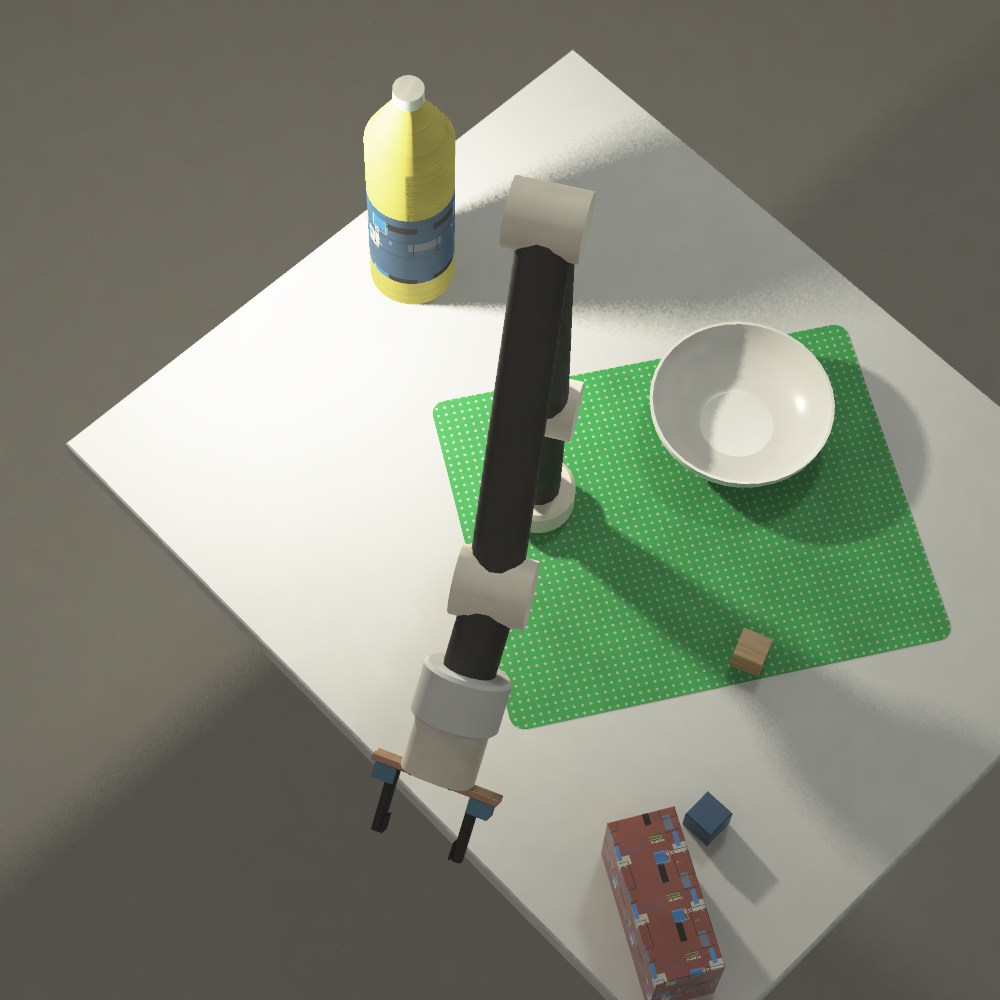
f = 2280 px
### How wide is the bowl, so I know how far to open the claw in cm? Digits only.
18

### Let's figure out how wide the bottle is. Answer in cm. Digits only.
9

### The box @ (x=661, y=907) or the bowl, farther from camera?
bowl

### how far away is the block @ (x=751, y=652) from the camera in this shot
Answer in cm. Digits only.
217

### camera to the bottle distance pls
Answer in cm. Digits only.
219

